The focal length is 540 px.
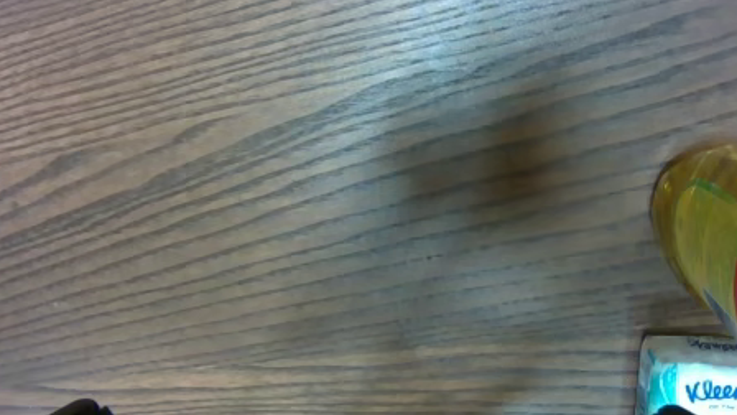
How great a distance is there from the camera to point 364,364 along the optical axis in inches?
9.95

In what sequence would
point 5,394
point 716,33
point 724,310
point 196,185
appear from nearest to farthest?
point 724,310
point 716,33
point 196,185
point 5,394

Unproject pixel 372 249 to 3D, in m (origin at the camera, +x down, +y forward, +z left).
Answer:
(0.019, 0.237, -0.002)

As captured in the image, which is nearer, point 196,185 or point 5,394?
point 196,185

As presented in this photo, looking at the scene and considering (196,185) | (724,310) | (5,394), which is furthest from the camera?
(5,394)

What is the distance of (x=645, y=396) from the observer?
0.209 m

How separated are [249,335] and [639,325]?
0.180 meters

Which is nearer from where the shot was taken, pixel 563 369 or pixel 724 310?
pixel 724 310

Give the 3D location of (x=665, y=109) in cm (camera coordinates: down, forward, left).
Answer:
(-3.6, 19.5, -11.1)

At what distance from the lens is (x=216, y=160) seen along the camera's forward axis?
9.60 inches

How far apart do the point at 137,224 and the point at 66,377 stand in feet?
0.363

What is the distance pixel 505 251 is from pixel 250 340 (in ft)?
0.433

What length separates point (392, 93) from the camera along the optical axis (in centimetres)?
21.8

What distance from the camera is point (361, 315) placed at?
0.809ft

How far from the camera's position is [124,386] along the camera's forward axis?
0.957 feet

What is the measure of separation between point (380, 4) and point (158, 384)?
222mm

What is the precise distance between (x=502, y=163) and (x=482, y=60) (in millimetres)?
41

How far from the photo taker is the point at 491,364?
23.7cm

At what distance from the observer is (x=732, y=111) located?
0.623 ft

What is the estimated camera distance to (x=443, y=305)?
23.6 cm

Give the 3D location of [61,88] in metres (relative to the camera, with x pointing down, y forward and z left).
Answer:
(-0.055, 0.253, 0.141)

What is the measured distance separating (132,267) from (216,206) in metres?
0.060

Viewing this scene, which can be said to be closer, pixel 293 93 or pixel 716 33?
pixel 716 33
